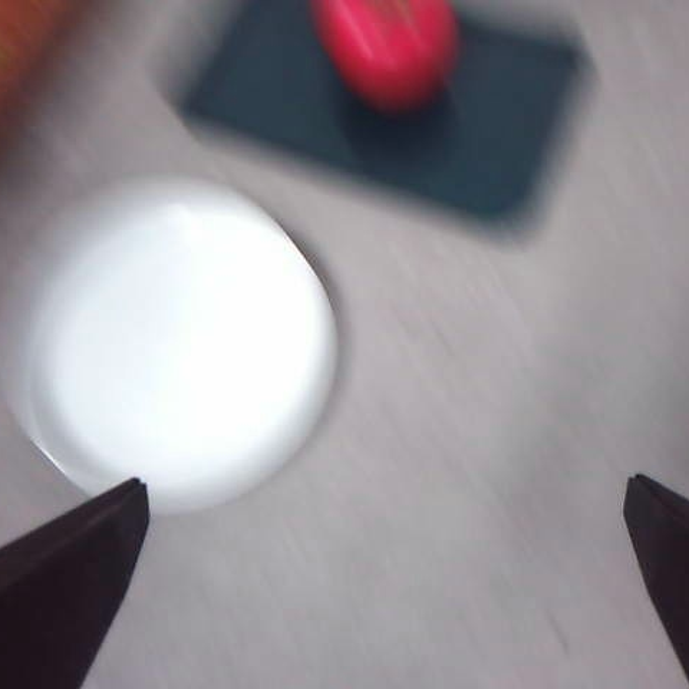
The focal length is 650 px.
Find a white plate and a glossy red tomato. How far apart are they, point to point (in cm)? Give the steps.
White plate: at (168, 348), depth ≈ 39.8 cm
Glossy red tomato: at (392, 49), depth ≈ 39.8 cm
Gap in the image plane ≈ 22.9 cm
Depth gap = 39.8 - 39.8 = 0.0 cm
Distance = √(gap in the image plane² + depth gap²) = √(22.9² + 0.0²) = 22.9 cm
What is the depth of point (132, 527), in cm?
11.7
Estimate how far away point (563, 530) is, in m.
0.354
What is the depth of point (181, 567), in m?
0.355
